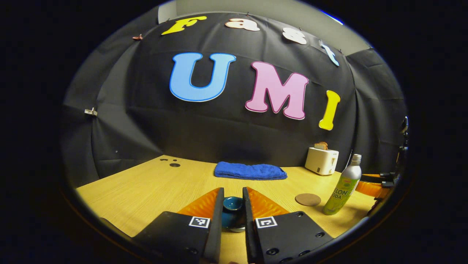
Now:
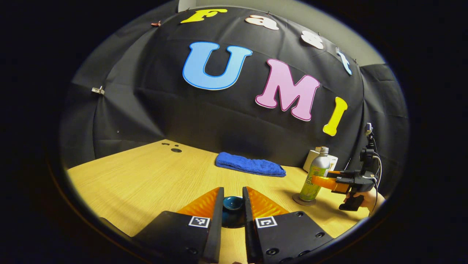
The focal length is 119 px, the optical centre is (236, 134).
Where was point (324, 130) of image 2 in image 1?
[320, 126]
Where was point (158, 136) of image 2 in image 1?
[156, 153]
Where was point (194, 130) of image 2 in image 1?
[189, 143]
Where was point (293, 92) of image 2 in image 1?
[282, 92]
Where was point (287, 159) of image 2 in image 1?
[287, 160]
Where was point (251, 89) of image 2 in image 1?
[239, 95]
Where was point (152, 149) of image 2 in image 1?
[152, 165]
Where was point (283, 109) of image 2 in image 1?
[275, 111]
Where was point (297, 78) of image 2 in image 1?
[284, 77]
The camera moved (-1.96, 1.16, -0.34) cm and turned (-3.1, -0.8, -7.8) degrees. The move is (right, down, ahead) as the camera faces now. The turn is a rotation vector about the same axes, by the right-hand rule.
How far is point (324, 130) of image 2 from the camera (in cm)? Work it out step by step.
Same point in image 1: (320, 126)
Lens distortion: too large to triangulate
Estimated depth ≈ 62.7 cm
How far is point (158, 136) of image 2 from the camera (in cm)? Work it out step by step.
Same point in image 1: (156, 153)
Lens distortion: too large to triangulate
Estimated depth ≈ 63.1 cm
